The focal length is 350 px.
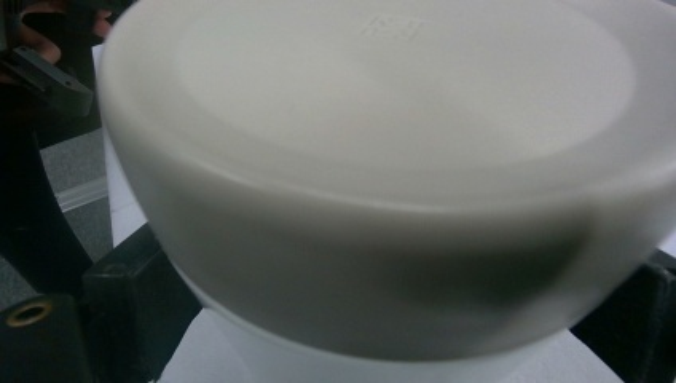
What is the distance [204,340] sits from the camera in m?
0.173

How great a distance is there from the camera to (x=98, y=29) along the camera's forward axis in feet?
0.838

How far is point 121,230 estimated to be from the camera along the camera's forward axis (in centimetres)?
21.9

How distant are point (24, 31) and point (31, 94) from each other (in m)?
0.064

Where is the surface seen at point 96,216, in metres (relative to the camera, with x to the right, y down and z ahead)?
(-0.844, 0.088, 1.205)

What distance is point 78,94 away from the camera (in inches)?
7.71

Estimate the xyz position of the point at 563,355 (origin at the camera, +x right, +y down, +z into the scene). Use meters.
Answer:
(0.103, 0.074, 0.156)

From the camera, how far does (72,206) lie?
1.245 meters

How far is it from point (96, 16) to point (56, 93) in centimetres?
9.6

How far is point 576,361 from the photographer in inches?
6.06

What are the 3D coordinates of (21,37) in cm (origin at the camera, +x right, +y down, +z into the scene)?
(-18.2, -8.8, 19.9)

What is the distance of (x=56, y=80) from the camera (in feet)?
0.620

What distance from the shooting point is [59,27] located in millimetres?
244

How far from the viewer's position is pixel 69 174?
4.430ft
